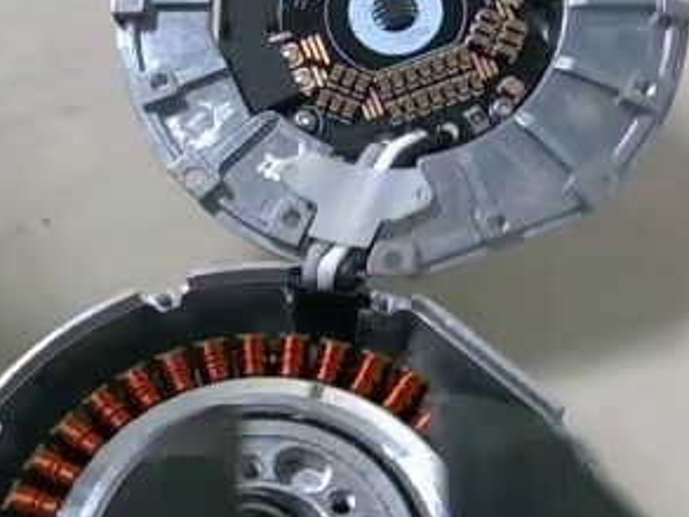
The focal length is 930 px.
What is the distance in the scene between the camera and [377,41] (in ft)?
0.514

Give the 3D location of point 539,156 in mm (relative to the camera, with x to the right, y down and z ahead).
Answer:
(30, -16, 150)

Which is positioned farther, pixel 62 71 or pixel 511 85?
pixel 62 71

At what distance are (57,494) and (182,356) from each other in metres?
0.027

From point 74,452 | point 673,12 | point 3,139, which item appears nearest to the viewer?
point 74,452

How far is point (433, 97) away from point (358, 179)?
0.020 m

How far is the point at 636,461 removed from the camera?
6.27 inches

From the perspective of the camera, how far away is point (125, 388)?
0.130 metres

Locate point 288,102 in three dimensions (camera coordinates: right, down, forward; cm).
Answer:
(-1.0, -2.5, 15.5)

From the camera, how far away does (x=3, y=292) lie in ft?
0.587

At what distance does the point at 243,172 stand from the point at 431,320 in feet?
0.125

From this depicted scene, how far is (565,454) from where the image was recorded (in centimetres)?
8.7

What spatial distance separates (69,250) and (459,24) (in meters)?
0.087

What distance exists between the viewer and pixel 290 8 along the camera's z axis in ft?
0.515

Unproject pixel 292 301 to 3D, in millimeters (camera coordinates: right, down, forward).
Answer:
(-8, 7, 143)

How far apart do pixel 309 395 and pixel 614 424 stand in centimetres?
6.1

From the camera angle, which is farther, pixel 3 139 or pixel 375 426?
pixel 3 139

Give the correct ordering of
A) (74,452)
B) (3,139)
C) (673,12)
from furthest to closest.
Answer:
(3,139), (673,12), (74,452)

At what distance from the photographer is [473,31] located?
0.514 ft

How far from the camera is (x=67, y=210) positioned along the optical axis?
19.2 centimetres

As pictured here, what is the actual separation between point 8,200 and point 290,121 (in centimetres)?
7.5

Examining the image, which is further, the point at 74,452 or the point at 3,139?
the point at 3,139

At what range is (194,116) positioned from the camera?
0.152m
